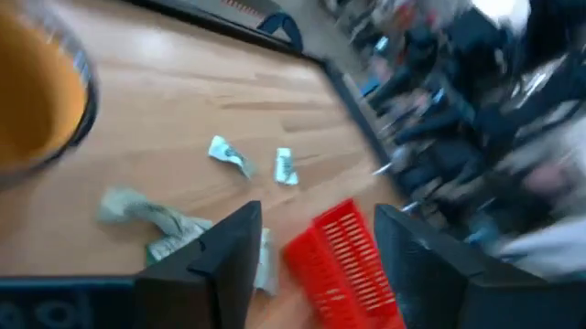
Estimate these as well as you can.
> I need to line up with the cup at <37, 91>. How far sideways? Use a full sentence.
Lining my fingers up with the cup at <37, 91> takes a sideways move of 13.9 cm left.
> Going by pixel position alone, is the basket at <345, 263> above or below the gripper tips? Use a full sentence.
The basket at <345, 263> appears below the gripper tips in the photo.
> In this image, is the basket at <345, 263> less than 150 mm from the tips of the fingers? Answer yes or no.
No
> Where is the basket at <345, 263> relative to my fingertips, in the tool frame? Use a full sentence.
Using the gripper's own axes, the move from the fingertips to the basket at <345, 263> is 5.3 cm right, 19.0 cm down and 21.8 cm forward.
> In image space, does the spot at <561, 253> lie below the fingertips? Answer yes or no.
Yes.
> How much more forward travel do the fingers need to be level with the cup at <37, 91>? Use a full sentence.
In the pointing direction, the distance still to close between the jaws and the cup at <37, 91> is 5.3 cm.
